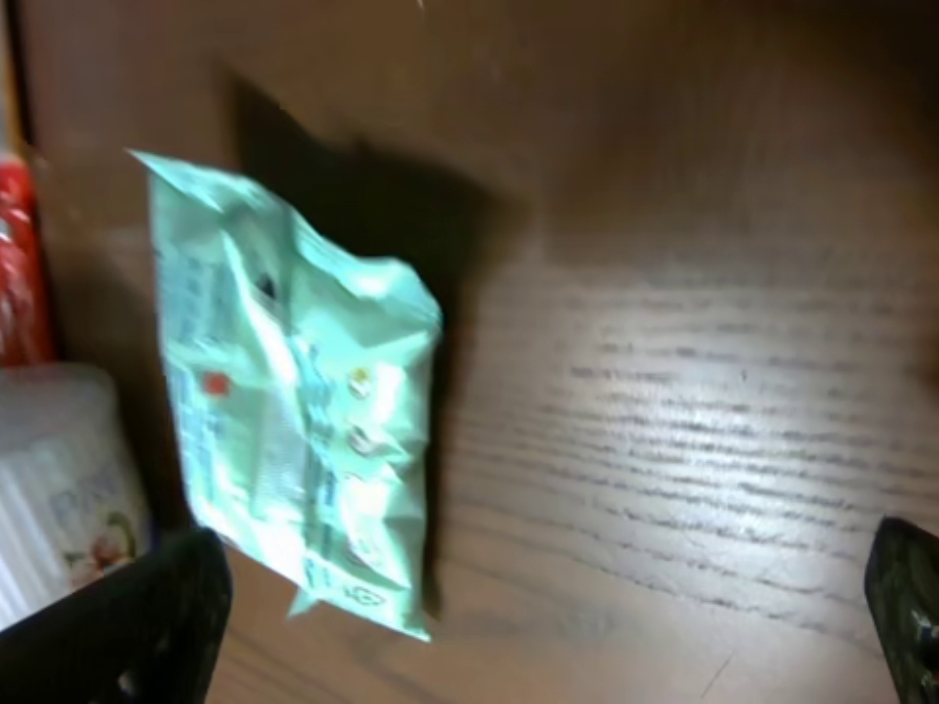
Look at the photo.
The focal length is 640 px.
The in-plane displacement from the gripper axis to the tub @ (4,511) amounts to 6 inches to the left and 2 inches down.
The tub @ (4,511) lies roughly 7 inches from the fingertips.
